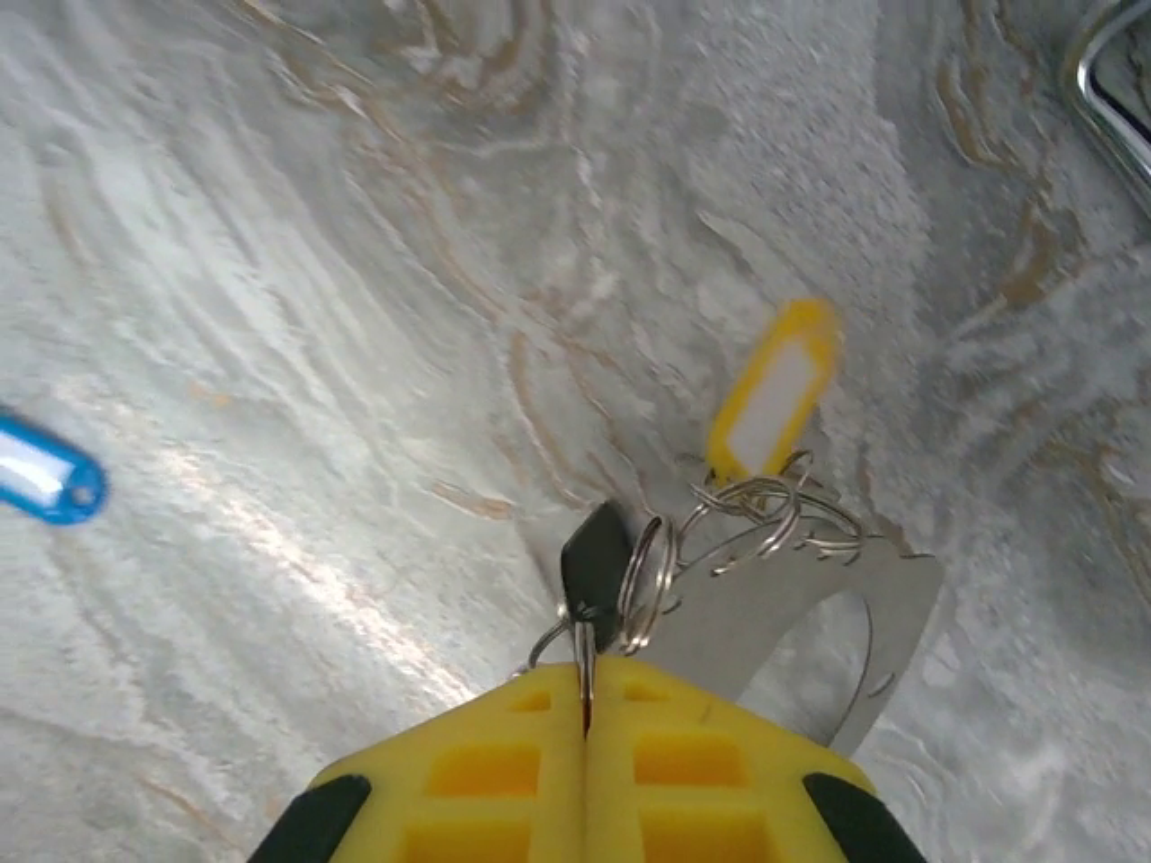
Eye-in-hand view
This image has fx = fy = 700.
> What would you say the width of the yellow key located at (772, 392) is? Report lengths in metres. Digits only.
0.023
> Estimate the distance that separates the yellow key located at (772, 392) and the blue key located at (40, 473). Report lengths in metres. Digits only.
0.208
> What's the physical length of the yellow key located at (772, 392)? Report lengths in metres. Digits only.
0.059
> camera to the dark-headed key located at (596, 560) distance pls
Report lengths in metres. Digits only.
0.193
